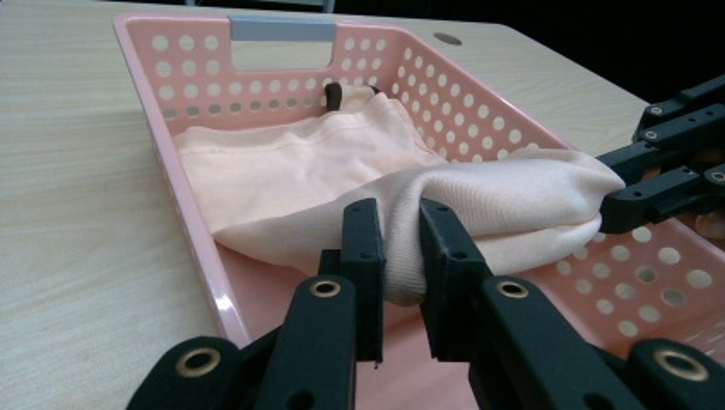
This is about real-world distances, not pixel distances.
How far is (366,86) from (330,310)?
0.284 m

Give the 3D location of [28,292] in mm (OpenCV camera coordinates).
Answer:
(-153, 40, 169)

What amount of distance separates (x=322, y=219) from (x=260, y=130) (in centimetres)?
17.7

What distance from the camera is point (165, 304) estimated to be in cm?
17.9

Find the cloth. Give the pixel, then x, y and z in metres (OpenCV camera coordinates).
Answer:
[291,180], at (-0.048, -0.017, 0.250)

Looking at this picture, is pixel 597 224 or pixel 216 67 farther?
pixel 216 67

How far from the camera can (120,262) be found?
190 mm

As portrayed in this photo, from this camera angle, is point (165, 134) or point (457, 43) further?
point (457, 43)

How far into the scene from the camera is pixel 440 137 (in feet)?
0.973

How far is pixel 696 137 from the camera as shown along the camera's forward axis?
0.601ft

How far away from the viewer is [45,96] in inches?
10.68

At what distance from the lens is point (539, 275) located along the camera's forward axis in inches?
9.51

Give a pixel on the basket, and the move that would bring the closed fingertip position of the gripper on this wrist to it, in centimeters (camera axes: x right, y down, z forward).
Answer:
[195,84], offset (-12.2, -8.9, 13.6)

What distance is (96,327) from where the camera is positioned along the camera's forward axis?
0.165 m

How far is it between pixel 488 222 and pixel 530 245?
23 mm

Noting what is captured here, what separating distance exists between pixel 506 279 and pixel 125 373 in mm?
161

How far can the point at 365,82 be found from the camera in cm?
32.1

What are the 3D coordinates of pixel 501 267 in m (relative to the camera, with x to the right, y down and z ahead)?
(0.045, 0.020, 0.120)

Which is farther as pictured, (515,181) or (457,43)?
(457,43)
